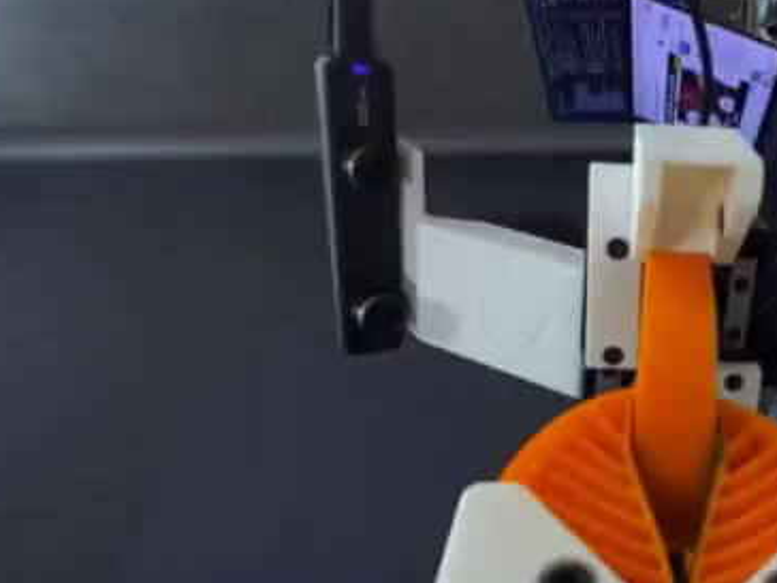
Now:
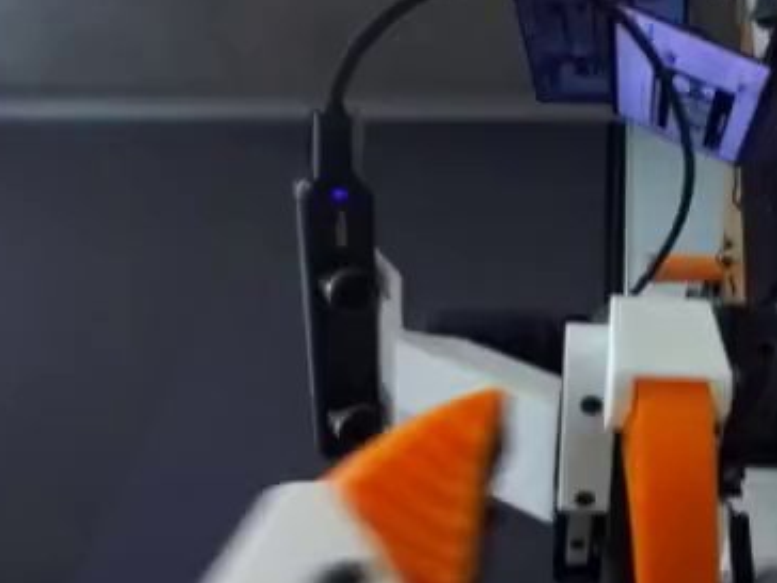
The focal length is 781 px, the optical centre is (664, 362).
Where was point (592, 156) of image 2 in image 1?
hidden
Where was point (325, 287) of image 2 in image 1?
[347, 165]
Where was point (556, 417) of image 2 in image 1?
[581, 276]
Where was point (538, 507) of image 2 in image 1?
[565, 376]
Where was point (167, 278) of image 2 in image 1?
[189, 308]
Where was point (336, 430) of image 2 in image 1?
[359, 320]
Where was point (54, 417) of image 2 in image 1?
[76, 444]
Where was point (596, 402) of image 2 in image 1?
[622, 242]
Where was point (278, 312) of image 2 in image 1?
[297, 340]
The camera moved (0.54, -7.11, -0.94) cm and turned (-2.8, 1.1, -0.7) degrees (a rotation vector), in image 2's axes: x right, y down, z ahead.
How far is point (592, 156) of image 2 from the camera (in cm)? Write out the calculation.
Match in image 1: hidden, so can't triangulate
Estimated depth: about 445.7 cm
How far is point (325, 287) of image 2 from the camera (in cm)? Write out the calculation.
Match in image 1: (347, 165)
Lens distortion: small
Corrected for the turn = (347, 165) rotated by (2.8, -1.1, 0.7) degrees = (328, 118)
Disparity in y = 118 - 287 = -169 px
Pixels from centre = 118 - 362 = -244 px
Depth = (focal length * move down - pixels from centre * move ahead) / disparity = (781 * (-7.11) - (-244) * (-0.94)) / (-169) = (-5552.91 - 229.36) / (-169) = -5782.27 / (-169) = 34.2 cm
